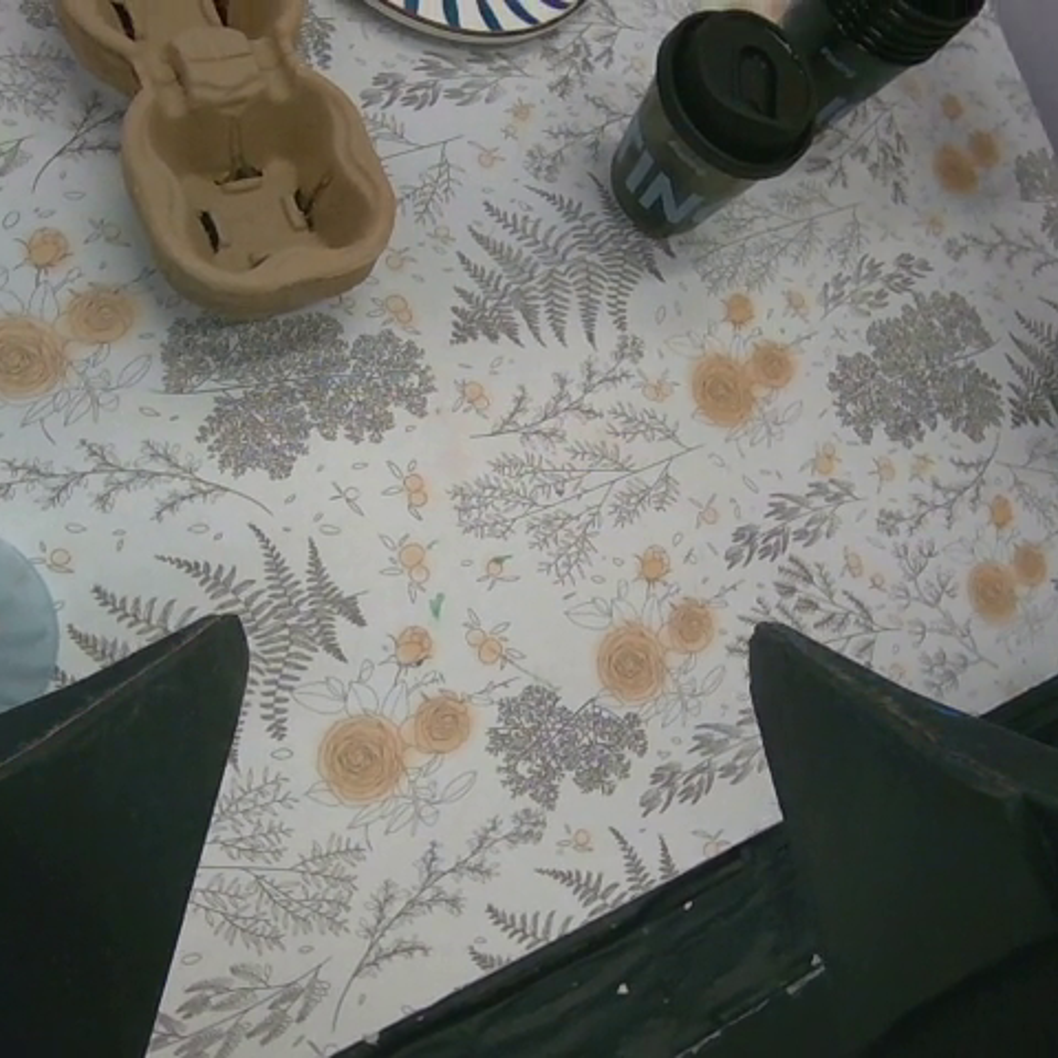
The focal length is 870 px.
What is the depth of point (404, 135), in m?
0.473
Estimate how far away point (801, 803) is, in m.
0.125
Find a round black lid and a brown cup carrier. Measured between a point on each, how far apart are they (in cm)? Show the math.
Round black lid: pixel (732, 82), depth ≈ 41.4 cm
Brown cup carrier: pixel (252, 170), depth ≈ 41.2 cm
Gap across the image ≈ 23.5 cm
Depth gap = 41.4 - 41.2 = 0.2 cm
Distance = sqrt(gap across the image^2 + depth gap^2) = sqrt(23.5^2 + 0.2^2) = 23.5 cm
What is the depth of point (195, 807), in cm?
12.7
